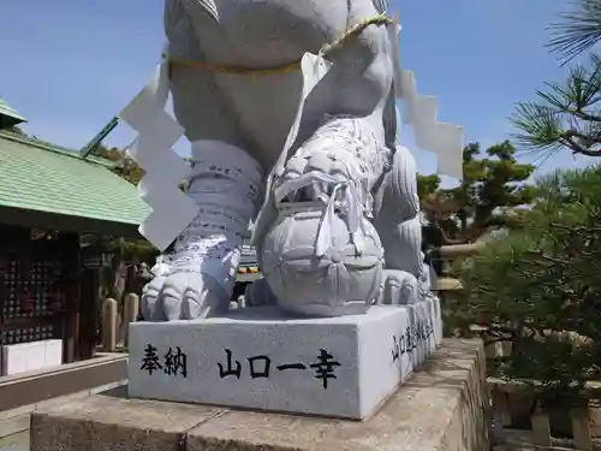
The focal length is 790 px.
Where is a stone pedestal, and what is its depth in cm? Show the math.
Location: (283, 360)
Endpoints: (129, 367), (434, 348)
Size in pixels = sqrt((434 - 129)^2 + (367 - 348)^2) = 306 px
Physical size ≈ 92.9 cm
Depth = focal length * physical size / size in pixels = 790 * 92.9 / 306 = 239.8 cm
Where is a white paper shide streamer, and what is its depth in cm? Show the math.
Location: (160, 162)
Endpoints: (158, 66), (167, 244)
Size in pixels = sqrt((167 - 158)^2 + (244 - 66)^2) = 178 px
Physical size ≈ 63.4 cm
Depth = focal length * physical size / size in pixels = 790 * 63.4 / 178 = 281.4 cm
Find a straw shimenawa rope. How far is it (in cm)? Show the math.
Location: (287, 66)
Endpoints: (170, 61), (393, 21)
Size in pixels = sqrt((393 - 170)^2 + (61 - 21)^2) = 227 px
Physical size ≈ 81.2 cm
Depth = focal length * physical size / size in pixels = 790 * 81.2 / 227 = 282.6 cm
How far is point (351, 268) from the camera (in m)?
2.41
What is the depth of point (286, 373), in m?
2.36
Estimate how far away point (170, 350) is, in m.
2.51
